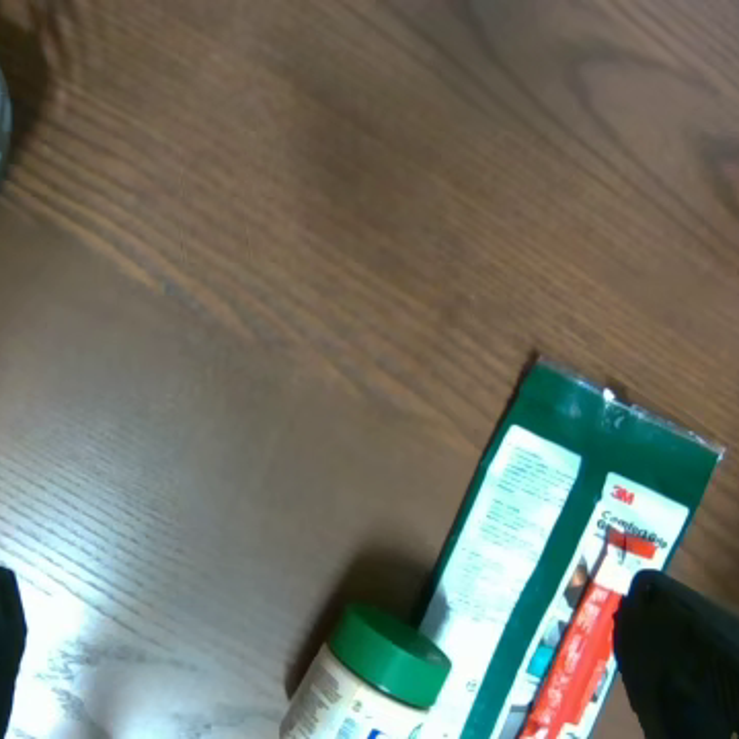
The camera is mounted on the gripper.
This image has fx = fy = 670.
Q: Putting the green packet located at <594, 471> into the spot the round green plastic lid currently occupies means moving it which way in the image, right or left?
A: Left
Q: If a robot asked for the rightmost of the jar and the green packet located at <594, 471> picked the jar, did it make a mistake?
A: Yes
